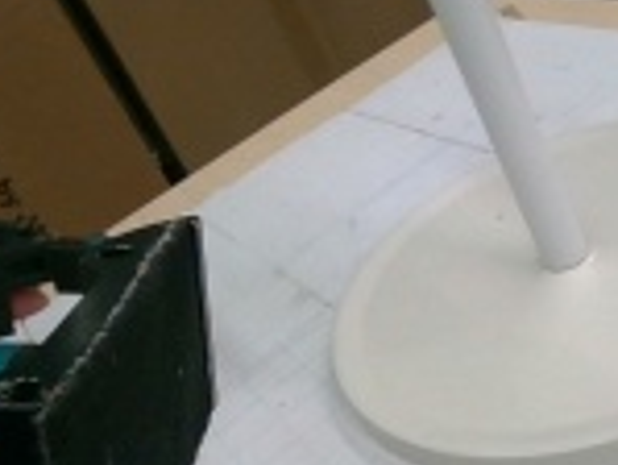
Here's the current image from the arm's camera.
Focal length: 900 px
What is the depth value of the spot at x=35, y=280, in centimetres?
40.8 centimetres.
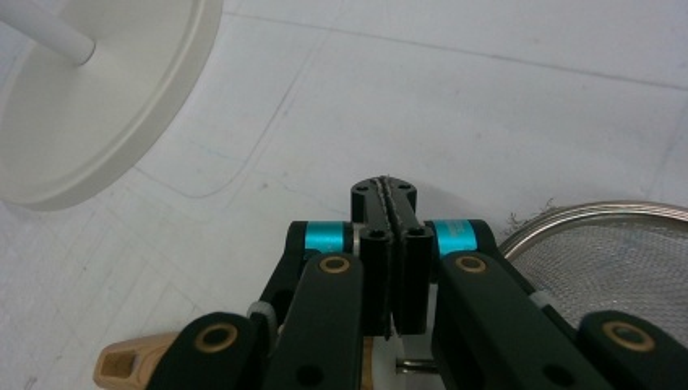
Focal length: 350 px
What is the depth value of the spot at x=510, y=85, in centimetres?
11.9 centimetres.
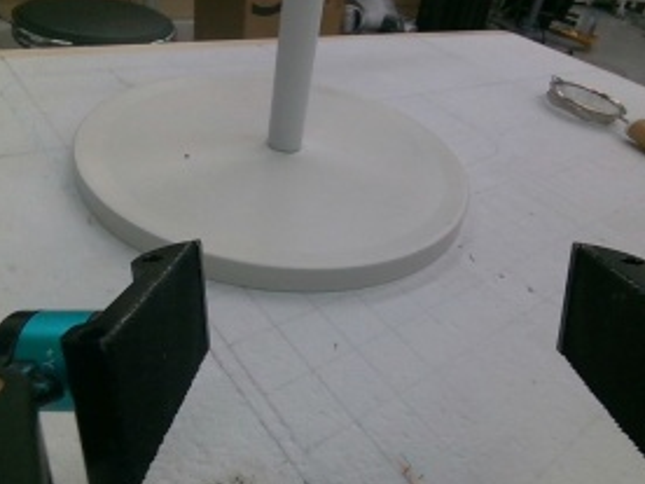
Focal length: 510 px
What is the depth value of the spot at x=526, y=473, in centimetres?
16.2 centimetres.
